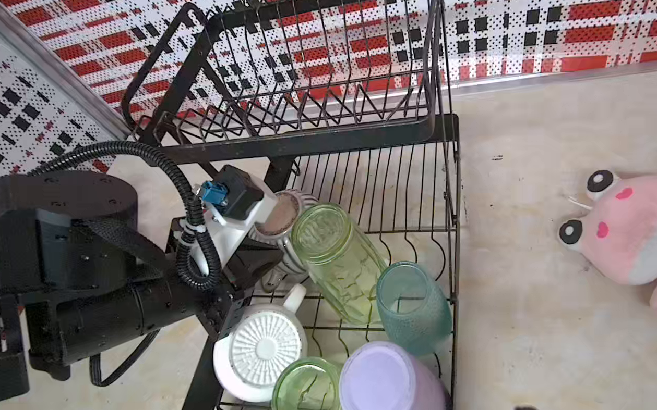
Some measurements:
**Question:** Is the point at (x=656, y=167) farther from the camera than the point at (x=28, y=235), or is it the other way around?
**Answer:** The point at (x=656, y=167)

**Question:** How far is the point at (x=115, y=125) located from the point at (x=610, y=90), in centimetres?
**Answer:** Around 101.7 cm

**Question:** what depth is the point at (x=320, y=394) at
In centimetres, please.
**Answer:** Around 29.5 cm

**Question:** Between the point at (x=87, y=193) and the point at (x=320, y=394), what's the distance, in centimetres?
**Answer:** Around 22.2 cm

**Question:** What's the depth of the point at (x=610, y=90) in this frame, in centimetres?
**Answer:** Around 49.7 cm

**Question:** How far into the scene is the point at (x=115, y=125), counting from the camera, in centimetres?
**Answer:** Around 92.8 cm

